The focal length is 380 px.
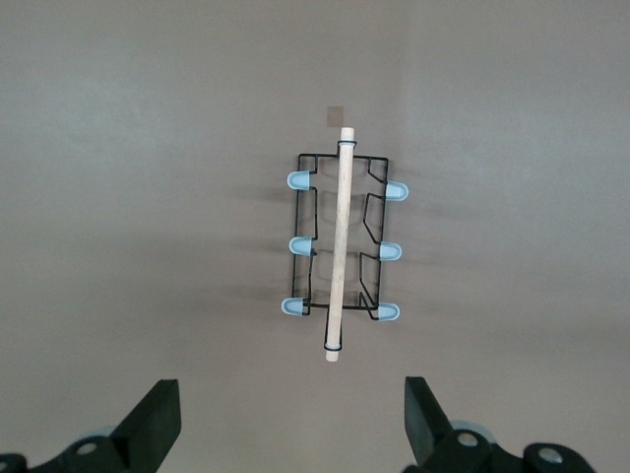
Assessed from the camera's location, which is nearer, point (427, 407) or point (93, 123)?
point (427, 407)

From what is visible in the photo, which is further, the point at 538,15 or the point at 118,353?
the point at 118,353

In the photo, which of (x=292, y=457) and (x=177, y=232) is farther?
(x=292, y=457)

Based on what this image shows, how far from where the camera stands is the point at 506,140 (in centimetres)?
54.2

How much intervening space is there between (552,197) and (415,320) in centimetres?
26.7

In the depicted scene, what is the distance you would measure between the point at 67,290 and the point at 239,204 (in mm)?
315

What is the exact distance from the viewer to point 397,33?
0.531m

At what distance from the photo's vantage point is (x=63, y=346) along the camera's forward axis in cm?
61.8

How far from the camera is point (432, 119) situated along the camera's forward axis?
0.544 metres

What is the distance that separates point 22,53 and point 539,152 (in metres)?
0.771

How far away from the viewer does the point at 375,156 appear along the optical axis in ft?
1.819

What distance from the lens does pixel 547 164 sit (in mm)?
543

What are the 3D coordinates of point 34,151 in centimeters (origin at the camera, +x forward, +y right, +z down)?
(58.0, -43.4, -13.7)

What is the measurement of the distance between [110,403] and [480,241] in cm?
64.6

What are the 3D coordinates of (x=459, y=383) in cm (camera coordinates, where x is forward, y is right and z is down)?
(59.1, 22.0, 22.3)

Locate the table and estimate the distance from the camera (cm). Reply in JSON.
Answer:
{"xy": [292, 414], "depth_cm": 61.2}

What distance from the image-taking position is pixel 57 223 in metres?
0.592

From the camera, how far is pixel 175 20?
54.5 centimetres
